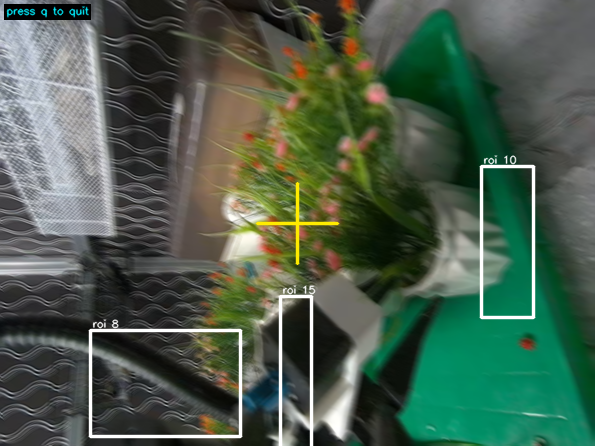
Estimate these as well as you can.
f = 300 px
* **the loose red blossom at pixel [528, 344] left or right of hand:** right
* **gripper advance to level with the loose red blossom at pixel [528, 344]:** 11.5 cm
